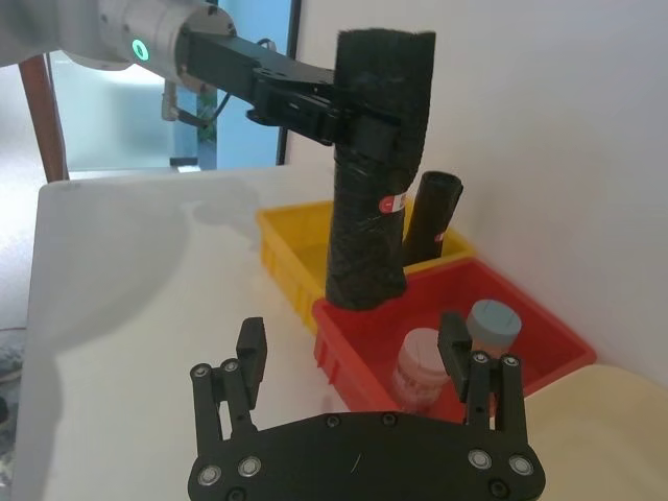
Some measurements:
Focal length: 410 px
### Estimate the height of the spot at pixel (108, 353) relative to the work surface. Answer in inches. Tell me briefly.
It's 0.0 in up.

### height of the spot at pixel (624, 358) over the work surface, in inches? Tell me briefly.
It's 2.4 in up.

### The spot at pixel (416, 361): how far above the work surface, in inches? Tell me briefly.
It's 3.3 in up.

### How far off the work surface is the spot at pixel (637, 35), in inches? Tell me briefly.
It's 12.6 in up.

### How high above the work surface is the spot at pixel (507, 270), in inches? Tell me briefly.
It's 2.2 in up.

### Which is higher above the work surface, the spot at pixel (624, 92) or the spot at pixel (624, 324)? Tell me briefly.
It's the spot at pixel (624, 92).

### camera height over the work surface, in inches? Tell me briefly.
The camera is at 14.2 in.

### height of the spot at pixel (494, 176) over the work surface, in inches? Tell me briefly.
Its height is 5.7 in.

